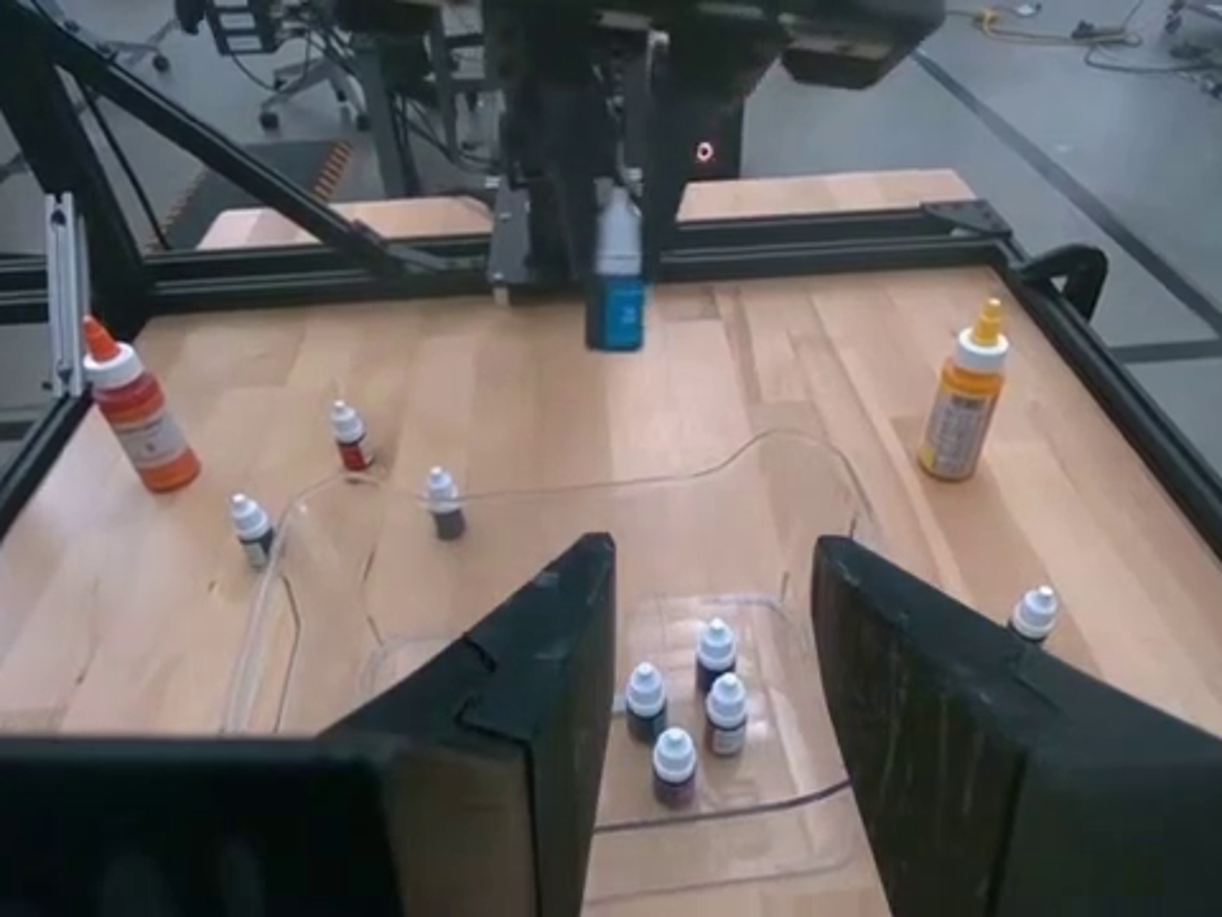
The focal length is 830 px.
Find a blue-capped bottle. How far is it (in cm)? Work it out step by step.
Position in the image: (614, 329)
Edges: (613, 350), (622, 188)
Span in the image = sqrt((622 - 613)**2 + (350 - 188)**2) = 162 px
True span ~ 5.0 cm
Distance = focal length * true span / span in the image = 830 * 5.0 / 162 = 25.6 cm
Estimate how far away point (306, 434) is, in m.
0.57
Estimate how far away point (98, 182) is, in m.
0.61
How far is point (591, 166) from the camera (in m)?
0.25
